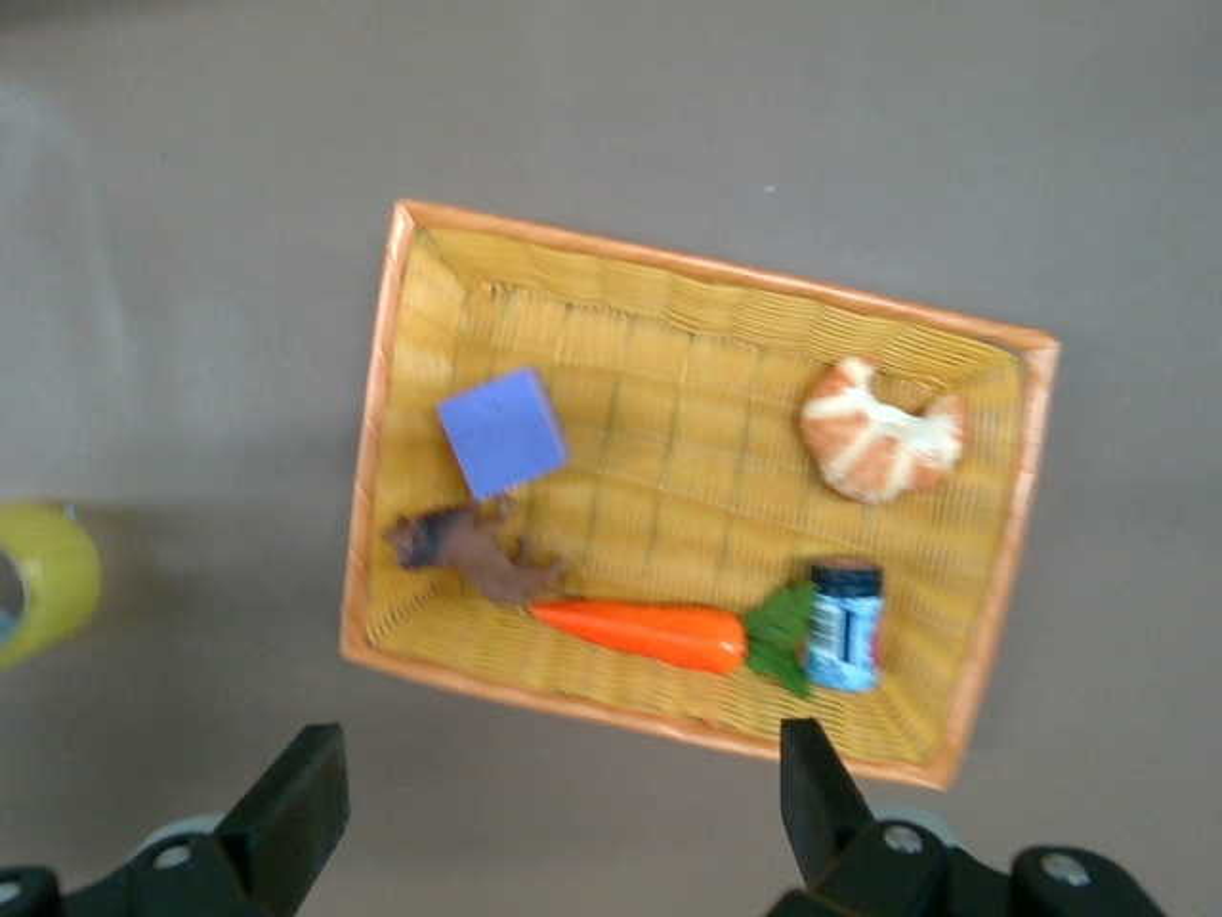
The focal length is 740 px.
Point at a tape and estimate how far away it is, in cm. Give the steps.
Pixel: (41, 572)
Edges: (51, 505), (51, 644)
Span in the image = 644 - 505 = 139 px
Real span ≈ 9.7 cm
Depth = focal length × real span / span in the image = 740 × 9.7 / 139 = 51.6 cm
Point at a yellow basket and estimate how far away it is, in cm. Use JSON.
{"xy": [709, 268], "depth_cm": 41.9}
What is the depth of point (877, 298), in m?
0.42
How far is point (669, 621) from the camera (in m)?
0.49
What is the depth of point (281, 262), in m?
0.50
